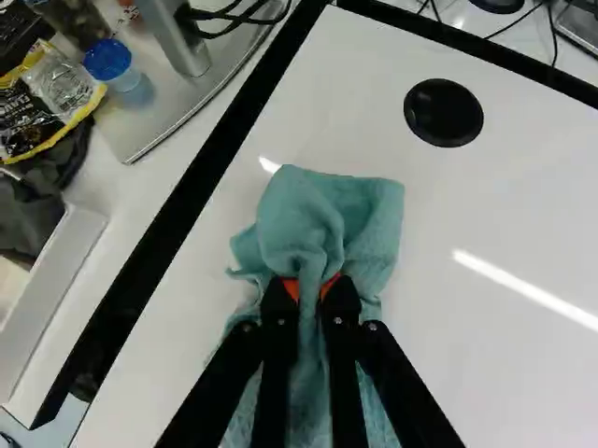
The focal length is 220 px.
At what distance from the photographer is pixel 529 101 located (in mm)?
251

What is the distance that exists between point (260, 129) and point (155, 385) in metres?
0.267

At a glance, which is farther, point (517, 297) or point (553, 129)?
point (553, 129)

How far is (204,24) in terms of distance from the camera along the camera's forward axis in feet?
1.038

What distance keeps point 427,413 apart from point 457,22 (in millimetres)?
410

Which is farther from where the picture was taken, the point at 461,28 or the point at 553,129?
the point at 461,28

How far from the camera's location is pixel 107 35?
338 millimetres

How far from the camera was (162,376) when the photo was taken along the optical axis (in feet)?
0.632

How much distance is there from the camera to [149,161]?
295 mm

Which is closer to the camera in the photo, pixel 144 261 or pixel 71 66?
pixel 144 261

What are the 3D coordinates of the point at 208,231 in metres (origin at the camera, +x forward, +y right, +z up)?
(0.221, -0.097, 0.001)

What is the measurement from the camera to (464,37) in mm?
270

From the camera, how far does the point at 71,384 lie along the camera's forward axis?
0.792 feet

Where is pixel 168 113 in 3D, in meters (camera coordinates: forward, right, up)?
(0.302, -0.188, 0.162)

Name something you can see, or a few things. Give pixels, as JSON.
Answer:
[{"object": "green towel", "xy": [314, 215]}]

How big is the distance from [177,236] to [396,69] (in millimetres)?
332

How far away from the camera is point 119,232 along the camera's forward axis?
0.900 ft

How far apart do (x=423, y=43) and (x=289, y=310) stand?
34.9cm
